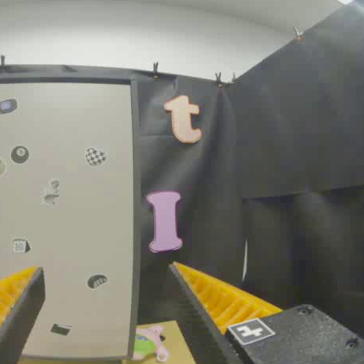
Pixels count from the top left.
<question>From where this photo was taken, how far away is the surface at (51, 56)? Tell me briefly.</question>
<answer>The surface at (51, 56) is at a depth of 124.9 cm.</answer>
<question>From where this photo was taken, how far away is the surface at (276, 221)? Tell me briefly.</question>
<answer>The surface at (276, 221) is at a depth of 97.1 cm.</answer>
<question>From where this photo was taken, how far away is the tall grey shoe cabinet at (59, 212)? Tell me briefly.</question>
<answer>The tall grey shoe cabinet at (59, 212) is at a depth of 49.5 cm.</answer>
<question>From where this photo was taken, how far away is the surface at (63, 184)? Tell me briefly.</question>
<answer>The surface at (63, 184) is at a depth of 50.4 cm.</answer>
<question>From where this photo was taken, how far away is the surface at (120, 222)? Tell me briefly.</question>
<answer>The surface at (120, 222) is at a depth of 54.1 cm.</answer>
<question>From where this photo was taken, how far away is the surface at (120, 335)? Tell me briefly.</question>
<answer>The surface at (120, 335) is at a depth of 50.4 cm.</answer>
